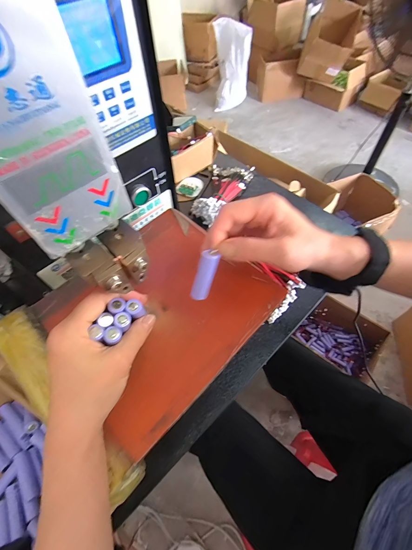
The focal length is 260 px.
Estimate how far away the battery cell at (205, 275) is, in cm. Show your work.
Opposite edges: (212, 251), (197, 300)
True span ≈ 4.7 cm
Span in the image = sqrt((212 - 197)^2 + (300 - 251)^2) = 51 px
Depth = focal length * true span / span in the image = 260 * 4.7 / 51 = 24.0 cm
